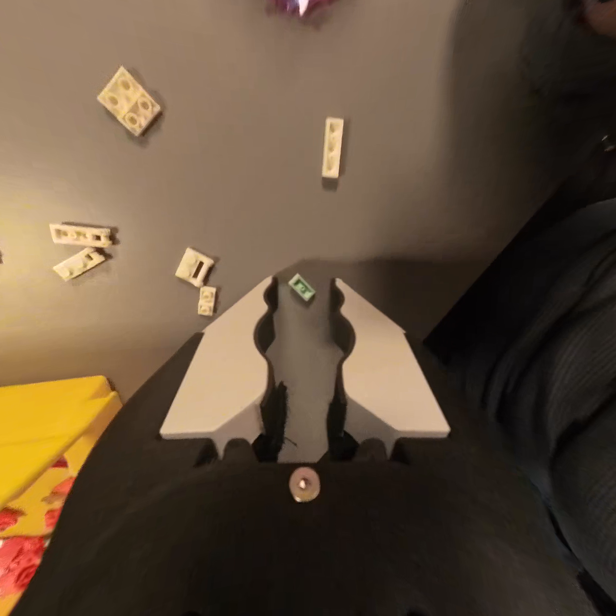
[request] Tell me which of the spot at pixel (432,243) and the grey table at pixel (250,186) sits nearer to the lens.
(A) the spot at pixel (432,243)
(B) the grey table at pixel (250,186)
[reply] B
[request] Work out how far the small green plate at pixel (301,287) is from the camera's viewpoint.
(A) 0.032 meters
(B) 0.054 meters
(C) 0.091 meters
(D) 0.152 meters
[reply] D
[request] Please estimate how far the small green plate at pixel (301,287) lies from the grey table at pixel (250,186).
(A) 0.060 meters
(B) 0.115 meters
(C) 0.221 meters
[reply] A
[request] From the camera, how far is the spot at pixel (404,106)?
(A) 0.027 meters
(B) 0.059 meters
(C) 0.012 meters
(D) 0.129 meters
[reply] D
